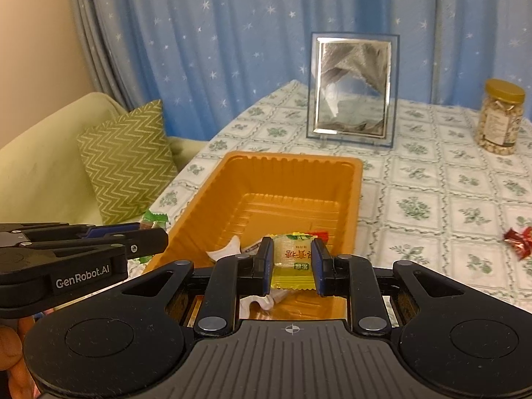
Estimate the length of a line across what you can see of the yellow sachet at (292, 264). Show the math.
Physical size ~ 2.9 cm
Edges: (292, 290), (293, 233)
Apparent size = sqrt((293 - 292)**2 + (290 - 233)**2) = 57 px
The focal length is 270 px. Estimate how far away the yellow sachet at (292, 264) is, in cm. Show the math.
Depth = focal length * physical size / apparent size = 270 * 2.9 / 57 = 13.7 cm
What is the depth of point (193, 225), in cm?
33.2
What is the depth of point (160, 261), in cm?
27.2
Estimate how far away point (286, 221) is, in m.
0.392
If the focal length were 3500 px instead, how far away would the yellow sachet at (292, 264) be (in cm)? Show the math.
Depth = focal length * physical size / apparent size = 3500 * 2.9 / 57 = 178.1 cm
